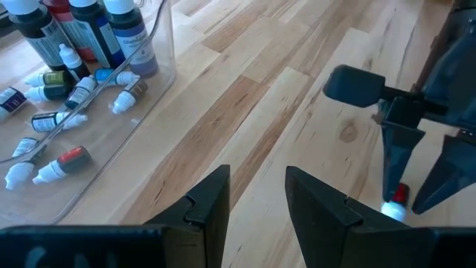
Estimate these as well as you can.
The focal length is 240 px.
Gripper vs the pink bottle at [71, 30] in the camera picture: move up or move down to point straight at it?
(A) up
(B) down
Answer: A
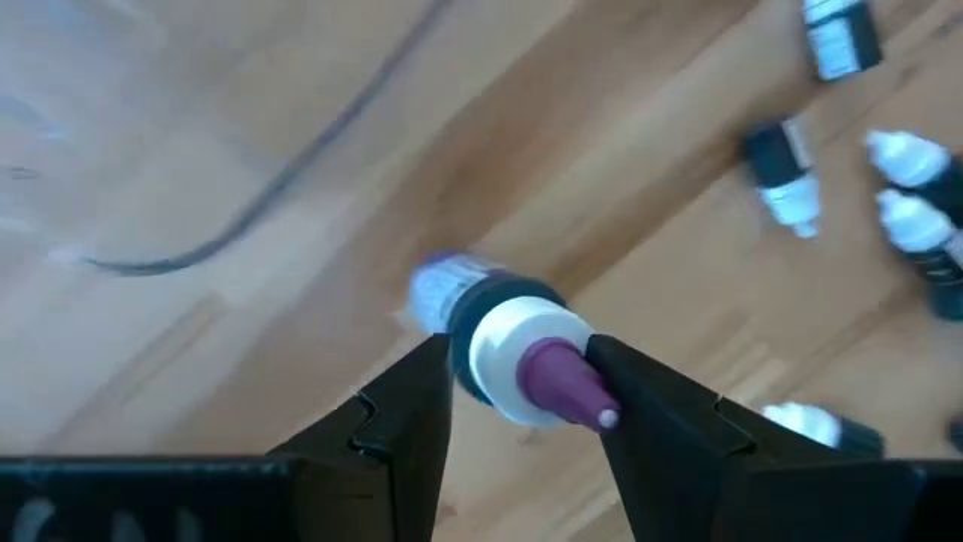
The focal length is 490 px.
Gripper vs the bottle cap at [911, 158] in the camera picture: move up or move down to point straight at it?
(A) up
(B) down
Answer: A
